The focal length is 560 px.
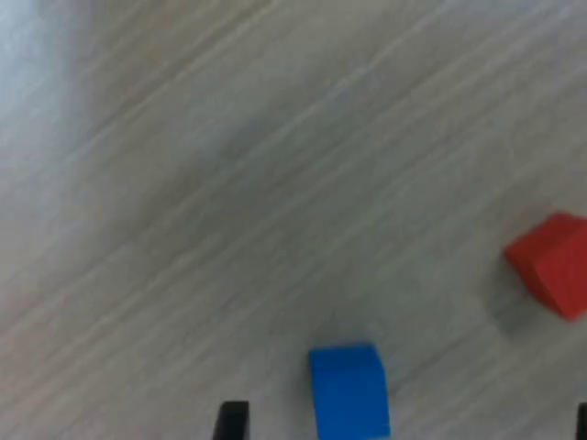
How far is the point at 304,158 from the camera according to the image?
0.211 meters

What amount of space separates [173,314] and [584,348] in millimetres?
161

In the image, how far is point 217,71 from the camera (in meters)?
0.207

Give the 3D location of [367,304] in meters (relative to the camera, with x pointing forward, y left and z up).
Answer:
(0.218, -0.029, -0.032)

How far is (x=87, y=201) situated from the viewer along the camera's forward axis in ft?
0.691

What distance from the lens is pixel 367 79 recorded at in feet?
0.683

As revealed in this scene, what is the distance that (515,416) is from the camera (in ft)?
0.737

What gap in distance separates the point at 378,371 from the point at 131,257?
10.0 cm

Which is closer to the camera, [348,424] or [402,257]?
[348,424]

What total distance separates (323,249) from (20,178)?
0.379ft

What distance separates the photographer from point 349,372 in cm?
19.4

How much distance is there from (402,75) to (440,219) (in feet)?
0.184

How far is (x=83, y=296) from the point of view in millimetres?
215

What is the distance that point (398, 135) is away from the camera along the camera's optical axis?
0.211 m

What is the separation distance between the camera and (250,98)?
208mm

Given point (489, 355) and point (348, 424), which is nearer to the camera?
point (348, 424)

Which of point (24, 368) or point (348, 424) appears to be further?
point (24, 368)

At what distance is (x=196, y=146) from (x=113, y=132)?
31mm

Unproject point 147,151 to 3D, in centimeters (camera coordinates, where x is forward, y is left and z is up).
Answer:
(20.9, 5.4, 2.6)

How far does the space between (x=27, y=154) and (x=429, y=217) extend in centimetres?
15.2

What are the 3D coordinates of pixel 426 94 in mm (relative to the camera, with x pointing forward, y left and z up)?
(209, -50, 47)
